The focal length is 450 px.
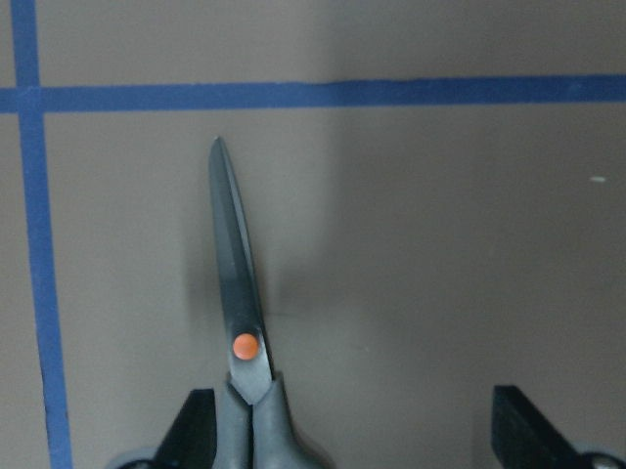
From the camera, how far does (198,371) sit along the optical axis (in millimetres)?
183

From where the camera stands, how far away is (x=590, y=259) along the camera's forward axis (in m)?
0.17

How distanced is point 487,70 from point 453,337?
101mm

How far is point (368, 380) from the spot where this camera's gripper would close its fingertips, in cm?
2.2

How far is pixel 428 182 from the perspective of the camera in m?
0.17

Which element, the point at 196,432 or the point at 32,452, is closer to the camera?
the point at 196,432

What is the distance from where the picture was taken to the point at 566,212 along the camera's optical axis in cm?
16.9

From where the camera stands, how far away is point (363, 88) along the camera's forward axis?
16.7 centimetres

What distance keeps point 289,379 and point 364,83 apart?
0.12m

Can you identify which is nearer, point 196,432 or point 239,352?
point 196,432

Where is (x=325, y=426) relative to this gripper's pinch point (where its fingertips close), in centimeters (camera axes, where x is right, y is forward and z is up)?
(-0.9, 2.4, -2.0)

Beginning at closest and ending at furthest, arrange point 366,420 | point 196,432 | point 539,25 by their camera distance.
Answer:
point 196,432
point 539,25
point 366,420

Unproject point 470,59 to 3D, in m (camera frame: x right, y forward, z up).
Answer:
(0.056, 0.164, 0.063)

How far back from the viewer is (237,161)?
172 millimetres

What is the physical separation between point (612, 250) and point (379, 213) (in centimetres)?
8.9

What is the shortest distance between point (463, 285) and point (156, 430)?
0.14 meters

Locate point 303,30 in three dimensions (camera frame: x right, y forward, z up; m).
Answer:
(-0.005, 0.166, 0.074)

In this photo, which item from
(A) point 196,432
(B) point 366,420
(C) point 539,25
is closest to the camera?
(A) point 196,432

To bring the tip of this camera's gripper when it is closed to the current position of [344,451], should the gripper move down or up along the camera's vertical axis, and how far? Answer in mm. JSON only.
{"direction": "down", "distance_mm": 31}

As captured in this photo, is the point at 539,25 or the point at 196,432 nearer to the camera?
the point at 196,432

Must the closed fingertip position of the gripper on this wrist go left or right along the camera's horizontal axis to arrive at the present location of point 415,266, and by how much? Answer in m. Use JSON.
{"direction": "right", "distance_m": 0.026}

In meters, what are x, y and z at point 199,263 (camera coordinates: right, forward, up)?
(-0.046, 0.177, -0.012)

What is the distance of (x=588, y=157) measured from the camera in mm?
166

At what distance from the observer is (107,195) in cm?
17.5

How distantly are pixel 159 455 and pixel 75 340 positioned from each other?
9.6 cm

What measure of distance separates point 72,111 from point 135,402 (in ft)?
0.39

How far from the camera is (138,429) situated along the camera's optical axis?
0.614 feet
